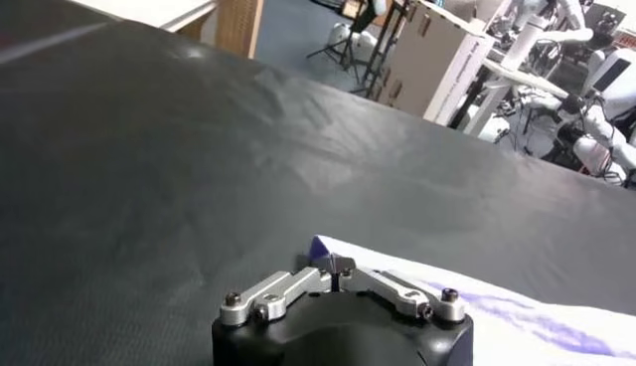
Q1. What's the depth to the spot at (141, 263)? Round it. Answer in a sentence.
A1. The camera is 20 centimetres from the spot at (141, 263).

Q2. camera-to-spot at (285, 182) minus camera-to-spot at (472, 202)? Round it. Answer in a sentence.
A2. I'd say -9 centimetres.

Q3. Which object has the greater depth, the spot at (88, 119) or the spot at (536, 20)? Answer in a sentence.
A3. The spot at (536, 20) is deeper.

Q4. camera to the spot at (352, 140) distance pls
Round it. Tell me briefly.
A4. 41 centimetres.

